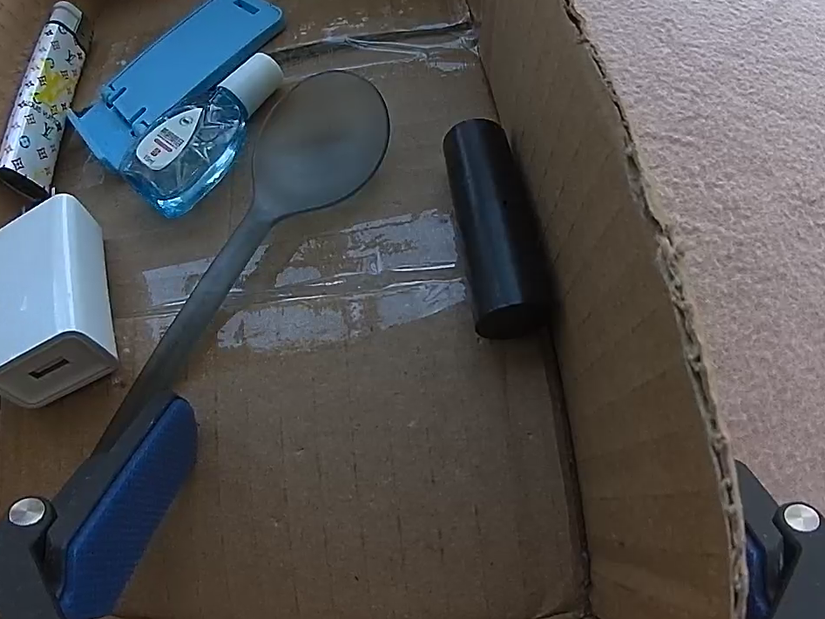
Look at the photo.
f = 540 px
If a robot told to pick up whichever of the white charger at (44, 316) or the blue bottle at (194, 142) is on the left grabbed the wrong one, which did it grab? the blue bottle
Would pushing the blue bottle at (194, 142) toward the black cylinder at (504, 252) send it rightward in this image? yes
For the white charger to come late in a sideways sweep across the picture, which side should the sweep start on, left or right? right
